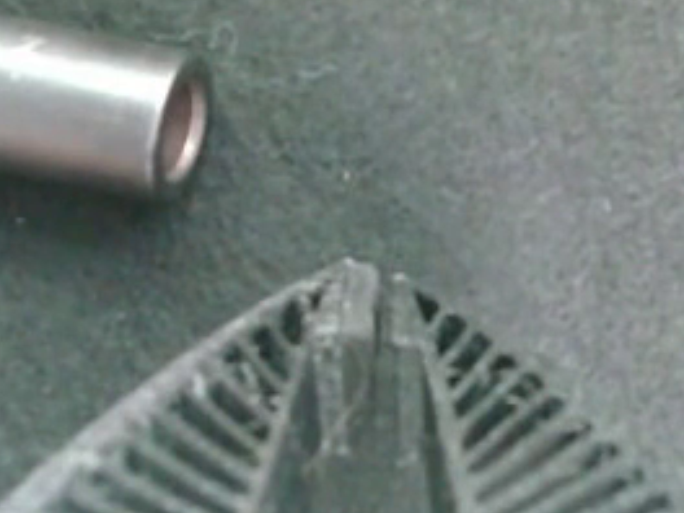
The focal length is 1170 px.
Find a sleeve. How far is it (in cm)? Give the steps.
Position in the image: (37, 97)
Edge pixels: (20, 173), (51, 23)
Apparent size = √((51 - 20)² + (173 - 23)²) = 153 px
Physical size ≈ 1.8 cm
Distance from the camera = focal length · physical size / apparent size = 1170 · 1.8 / 153 = 13.8 cm
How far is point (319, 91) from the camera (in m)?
0.147
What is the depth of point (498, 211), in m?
0.143
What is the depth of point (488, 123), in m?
0.144
